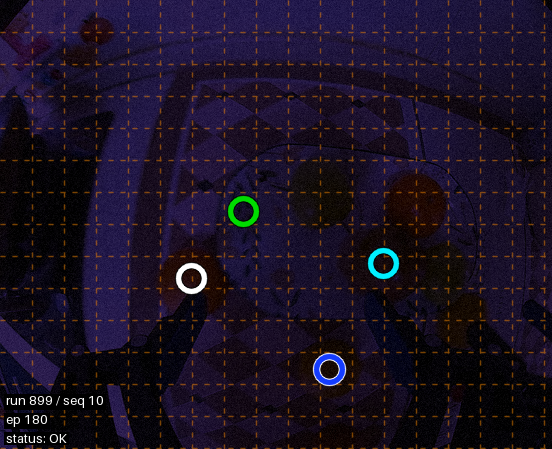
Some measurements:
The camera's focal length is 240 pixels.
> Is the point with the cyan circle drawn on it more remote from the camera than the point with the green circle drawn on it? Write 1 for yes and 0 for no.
0
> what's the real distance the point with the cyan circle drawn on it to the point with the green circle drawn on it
13.0 centimeters.
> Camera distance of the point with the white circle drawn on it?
17.9 centimeters.
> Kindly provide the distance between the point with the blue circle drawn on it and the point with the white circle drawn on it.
13.4 centimeters.
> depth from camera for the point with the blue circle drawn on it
16.3 centimeters.
